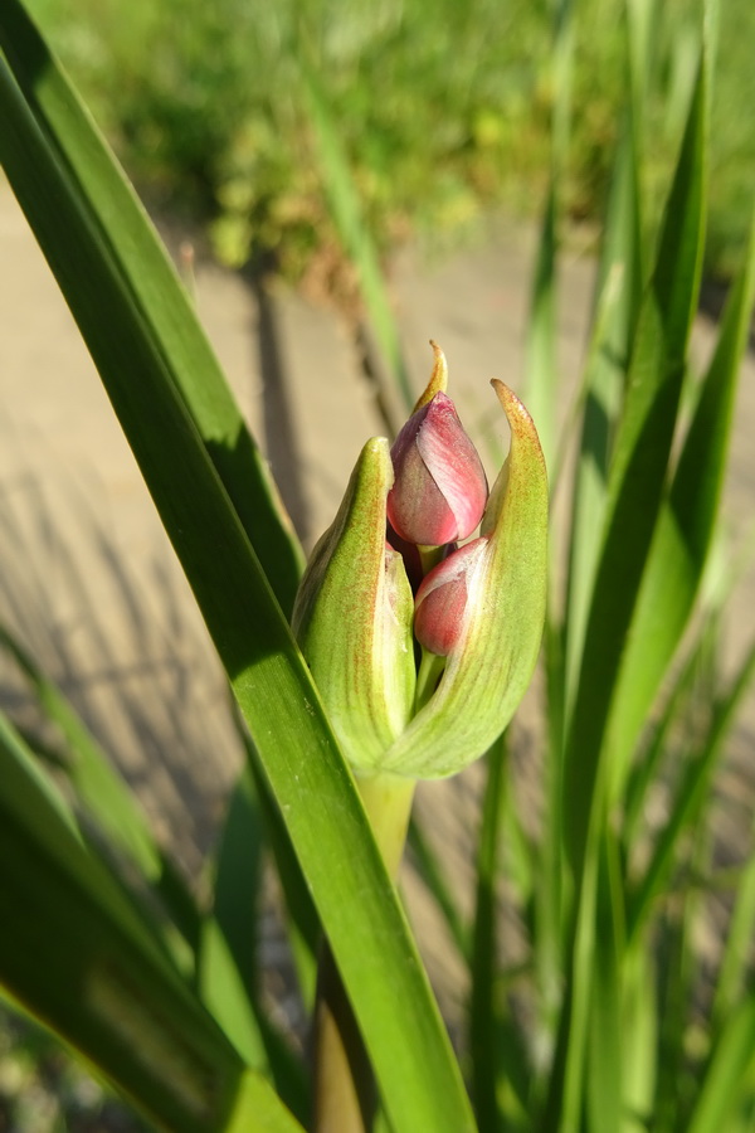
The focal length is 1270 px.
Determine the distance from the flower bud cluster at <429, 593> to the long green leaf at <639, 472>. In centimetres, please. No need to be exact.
The long green leaf at <639, 472> lies at a distance from the flower bud cluster at <429, 593> of about 5 cm.

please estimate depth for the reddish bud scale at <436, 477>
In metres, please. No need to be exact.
The range from the camera to the reddish bud scale at <436, 477> is 0.15 m.

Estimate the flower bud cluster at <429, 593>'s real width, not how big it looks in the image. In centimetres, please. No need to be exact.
The breadth of the flower bud cluster at <429, 593> is about 3 cm.

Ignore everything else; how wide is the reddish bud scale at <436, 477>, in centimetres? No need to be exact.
Side to side, the width of the reddish bud scale at <436, 477> is about 1 cm.

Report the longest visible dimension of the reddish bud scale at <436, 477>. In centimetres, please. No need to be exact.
In the real world, the longest dimension of the reddish bud scale at <436, 477> is about 2 cm.

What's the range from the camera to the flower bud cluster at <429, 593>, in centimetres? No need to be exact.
From the lens, the flower bud cluster at <429, 593> is about 15 cm away.

